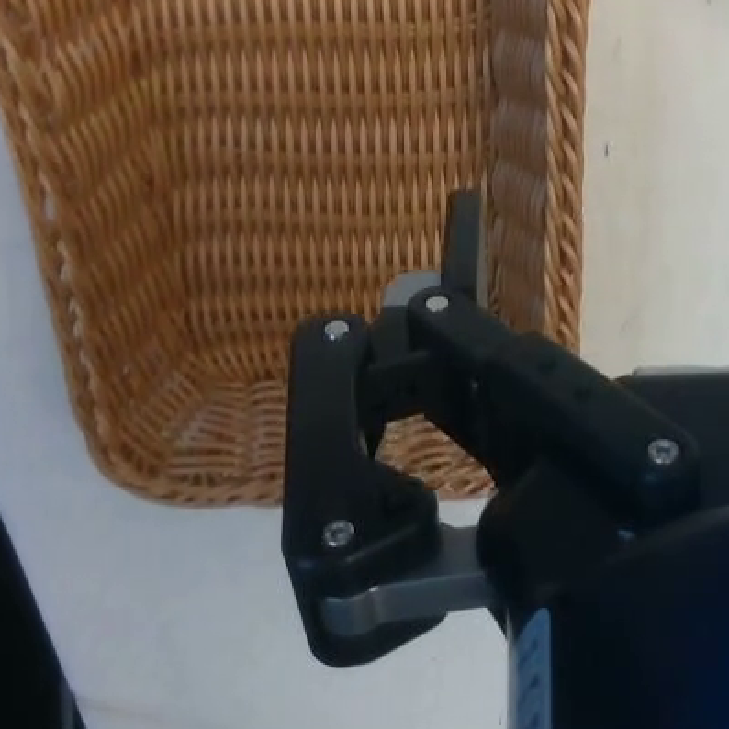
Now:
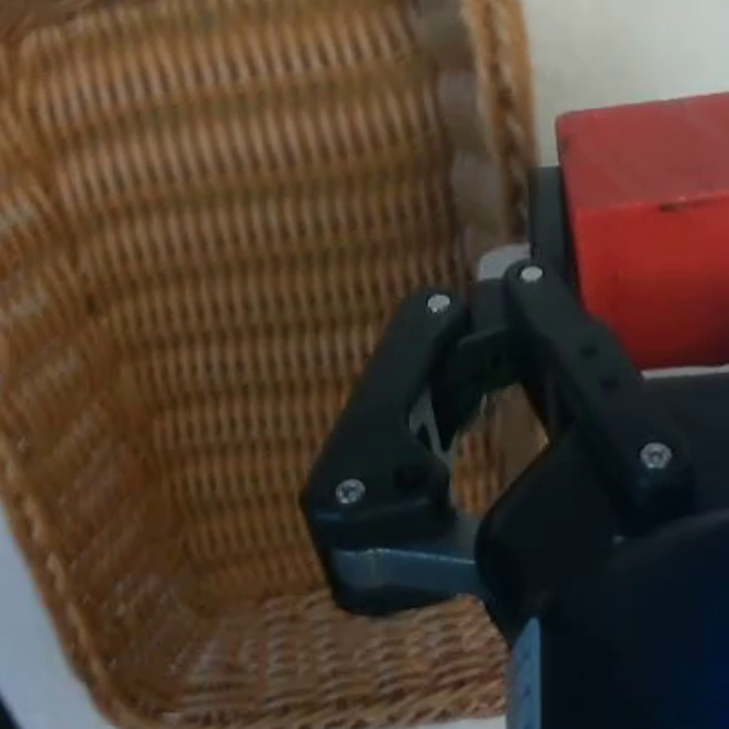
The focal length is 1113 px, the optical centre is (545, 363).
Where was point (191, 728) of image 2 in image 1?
[181, 486]
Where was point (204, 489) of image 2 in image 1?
[213, 265]
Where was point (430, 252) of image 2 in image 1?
[465, 59]
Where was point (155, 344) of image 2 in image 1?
[189, 113]
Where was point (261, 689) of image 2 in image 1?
[249, 458]
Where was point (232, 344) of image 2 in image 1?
[264, 124]
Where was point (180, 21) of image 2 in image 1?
out of view
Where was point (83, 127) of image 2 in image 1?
out of view
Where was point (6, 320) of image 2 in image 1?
[64, 61]
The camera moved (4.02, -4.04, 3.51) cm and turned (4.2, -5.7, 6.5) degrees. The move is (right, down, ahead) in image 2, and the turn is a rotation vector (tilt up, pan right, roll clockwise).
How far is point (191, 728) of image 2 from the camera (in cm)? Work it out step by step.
In image 1: (181, 486)
Lens distortion: small
With the camera's turn undone = (181, 486) rotated by (-4.2, 5.7, -6.5) degrees = (317, 599)
Disparity in y = 599 − 728 = -129 px
Pixels from centre = 599 − 363 = 236 px
Depth = (focal length × move down − pixels from centre × move ahead) ÷ disparity = (1113 × (-4.04) − 236 × 3.51) ÷ (-129) = (-4496.52 − 828.36) ÷ (-129) = -5324.88 ÷ (-129) = 41.3 cm
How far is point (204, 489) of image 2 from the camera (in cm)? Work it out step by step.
In image 1: (213, 265)
Lens distortion: small
With the camera's turn undone = (213, 265) rotated by (-4.2, 5.7, -6.5) degrees = (327, 379)
Disparity in x = 327 − 204 = 123 px
Pixels from centre = 327 − 545 = -218 px
Depth = (focal length × move right − pixels from centre × move ahead) ÷ disparity = (1113 × 4.02 − (-218) × 3.51) ÷ 123 = (4474.26 − (-765.18)) ÷ 123 = 5239.44 ÷ 123 = 42.6 cm
